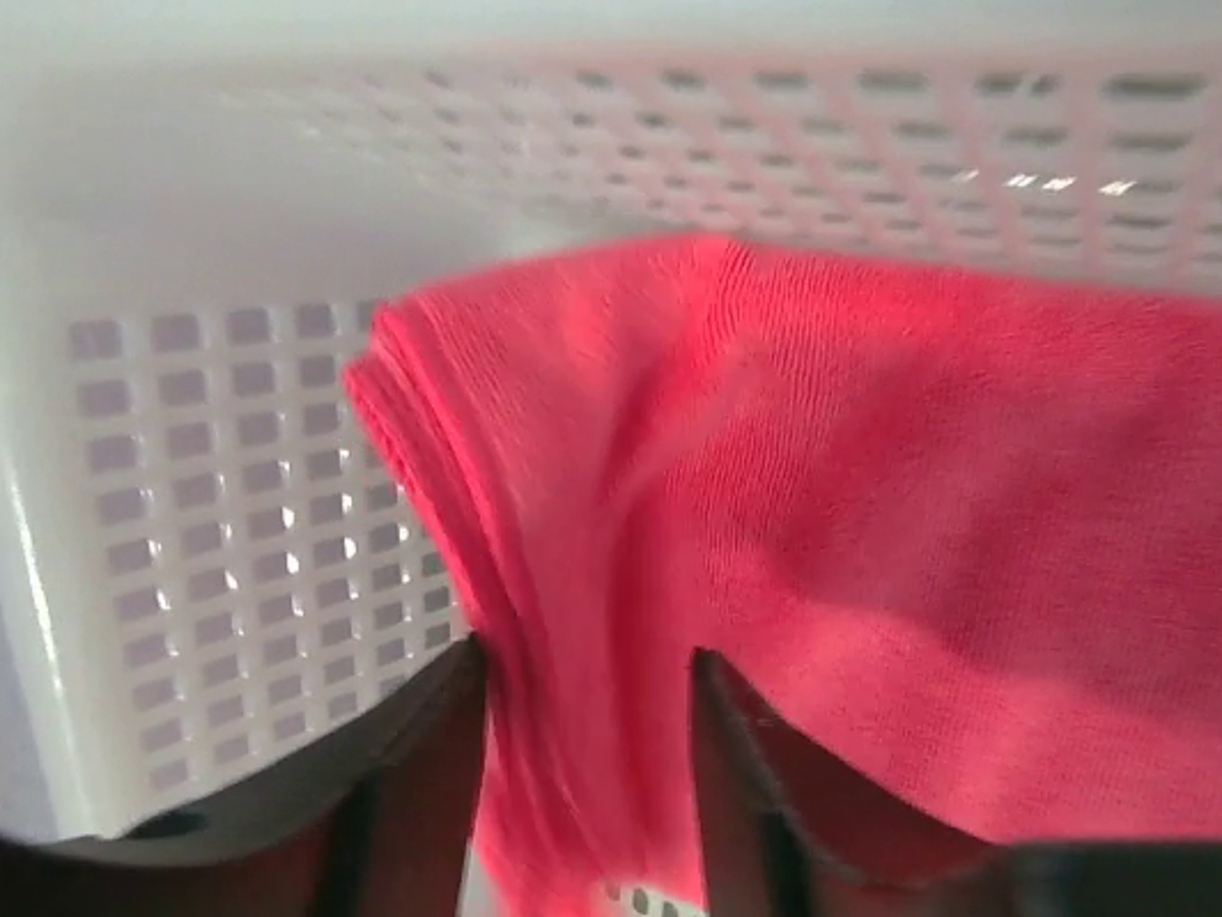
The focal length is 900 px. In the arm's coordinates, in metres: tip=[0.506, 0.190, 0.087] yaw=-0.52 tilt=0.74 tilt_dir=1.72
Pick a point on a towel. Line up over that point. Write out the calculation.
Towel: at (1018, 534)
Spot straight below the gripper: (674, 605)
Offset right in the picture ≈ 0.058 m
Offset up in the picture ≈ 0.020 m
Picture right, in the arm's axes = (cos(yaw), sin(yaw)) = (cos(-0.52), sin(-0.52)) = (0.868, -0.497)
Picture up, in the arm's axes = (-sin(yaw), cos(yaw)) = (0.497, 0.868)
Move = offset right × picture right + offset up × picture up = 0.058 × (0.868, -0.497) + 0.020 × (0.497, 0.868) = (0.060, -0.011) m
Goal = tip + move = (0.506, 0.190) + (0.060, -0.011) = (0.566, 0.179) m
Distance to move = √(0.060² + (-0.011)²) = 0.061 m
Lined up already (within 0.02 m)? 0.061 ≥ 0.02, so no
